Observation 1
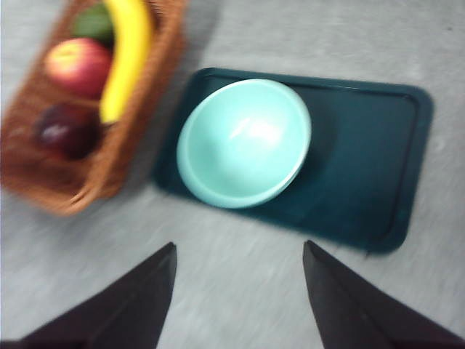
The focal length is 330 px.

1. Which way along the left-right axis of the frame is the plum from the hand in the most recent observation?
left
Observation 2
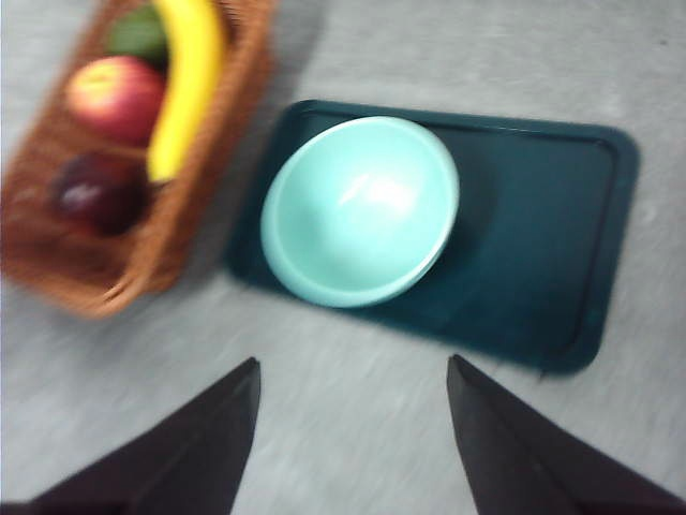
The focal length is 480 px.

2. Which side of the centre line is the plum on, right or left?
left
